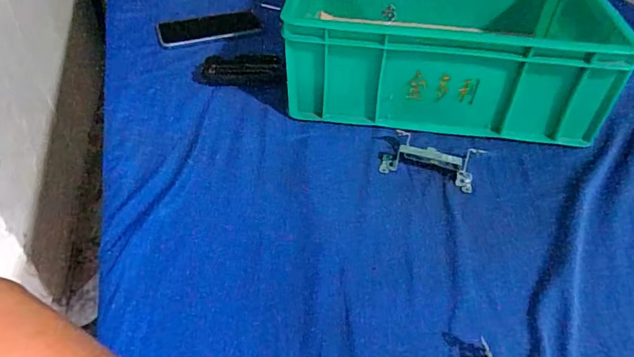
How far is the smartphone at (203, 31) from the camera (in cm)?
76.2
